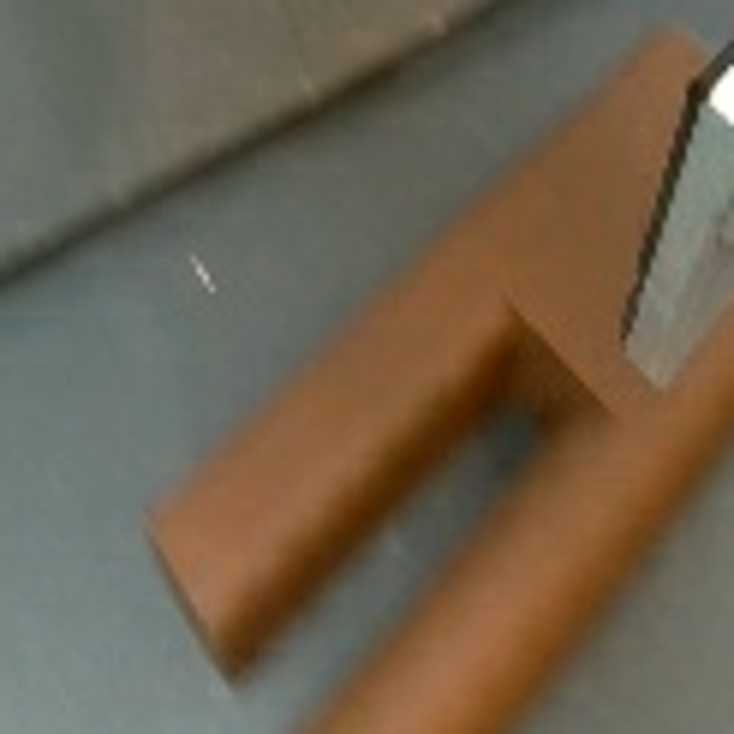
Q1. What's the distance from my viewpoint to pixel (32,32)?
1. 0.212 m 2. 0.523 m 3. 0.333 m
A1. 1.

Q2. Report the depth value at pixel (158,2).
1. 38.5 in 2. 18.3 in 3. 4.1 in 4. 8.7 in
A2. 4.

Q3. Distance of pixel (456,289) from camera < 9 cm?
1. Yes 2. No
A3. 2.

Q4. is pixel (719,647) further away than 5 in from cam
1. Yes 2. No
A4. 1.

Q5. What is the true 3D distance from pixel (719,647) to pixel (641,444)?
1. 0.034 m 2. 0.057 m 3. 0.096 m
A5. 1.

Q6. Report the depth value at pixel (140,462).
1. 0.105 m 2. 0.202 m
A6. 2.

